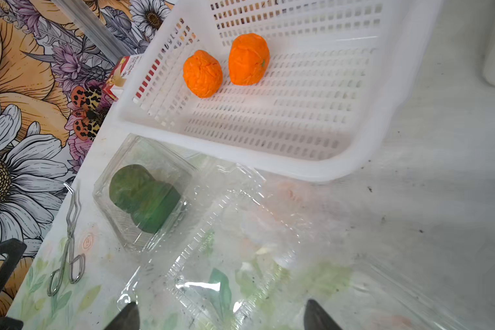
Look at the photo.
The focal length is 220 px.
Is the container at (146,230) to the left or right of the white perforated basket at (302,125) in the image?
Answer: left
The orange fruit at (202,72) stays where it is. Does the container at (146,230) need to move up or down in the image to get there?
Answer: up
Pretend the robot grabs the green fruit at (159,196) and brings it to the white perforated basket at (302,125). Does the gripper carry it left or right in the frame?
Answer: right
